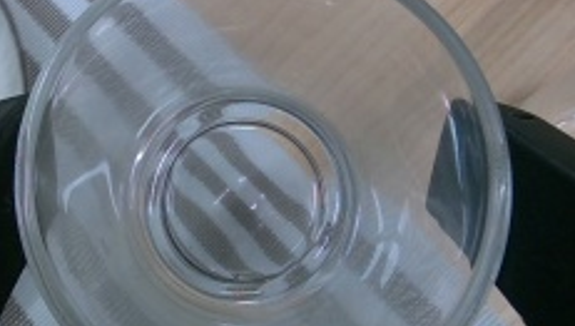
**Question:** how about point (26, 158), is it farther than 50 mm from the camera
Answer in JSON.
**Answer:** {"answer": true}

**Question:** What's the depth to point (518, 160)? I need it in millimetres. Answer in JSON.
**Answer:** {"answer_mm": 89}

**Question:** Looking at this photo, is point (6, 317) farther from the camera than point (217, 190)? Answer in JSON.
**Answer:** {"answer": true}

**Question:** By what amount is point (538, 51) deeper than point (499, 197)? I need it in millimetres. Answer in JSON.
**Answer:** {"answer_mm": 135}

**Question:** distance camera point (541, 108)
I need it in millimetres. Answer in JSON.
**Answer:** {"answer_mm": 217}

